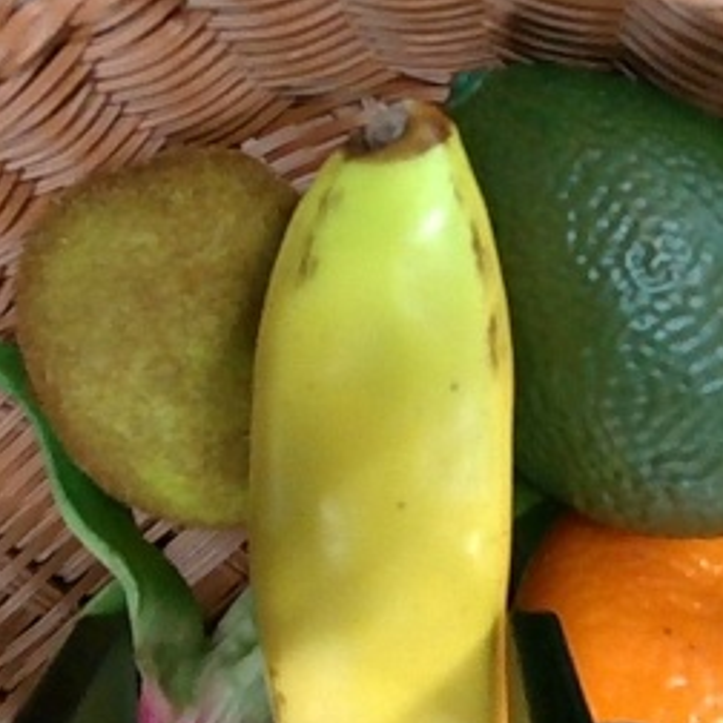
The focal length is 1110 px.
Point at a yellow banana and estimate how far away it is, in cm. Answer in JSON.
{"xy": [380, 414], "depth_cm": 14.4}
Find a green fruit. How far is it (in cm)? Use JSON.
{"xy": [681, 291], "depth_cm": 15.8}
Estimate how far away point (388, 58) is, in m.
0.184
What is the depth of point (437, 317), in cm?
14.2
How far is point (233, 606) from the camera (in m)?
0.202
